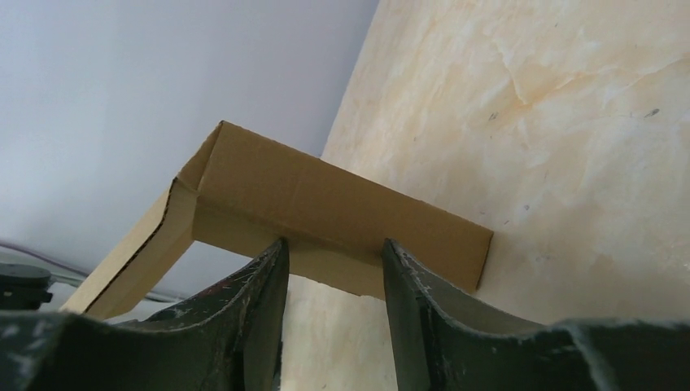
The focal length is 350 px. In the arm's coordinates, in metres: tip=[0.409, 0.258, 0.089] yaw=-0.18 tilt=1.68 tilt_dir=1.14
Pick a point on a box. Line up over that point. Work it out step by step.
Box: at (325, 199)
Going straight down, the gripper lands at: (335, 246)
Gap right in the picture ~ 0.015 m (as if seen from straight overhead; perspective puts the point's pixel left of the landing spot)
Gap up in the picture ~ 0.008 m
Picture right, in the arm's axes = (cos(yaw), sin(yaw)) = (cos(-0.18), sin(-0.18)) = (0.984, -0.179)
Picture up, in the arm's axes = (-sin(yaw), cos(yaw)) = (0.179, 0.984)
Move = gap right * picture right + gap up * picture up = 0.015 * (0.984, -0.179) + 0.008 * (0.179, 0.984) = (0.016, 0.005) m
Goal = tip + move = (0.409, 0.258) + (0.016, 0.005) = (0.425, 0.263) m
Length of the move = sqrt(0.016**2 + 0.005**2) = 0.017 m
Lined up to begin with (within 0.02 m)? 0.017 < 0.02, so yes
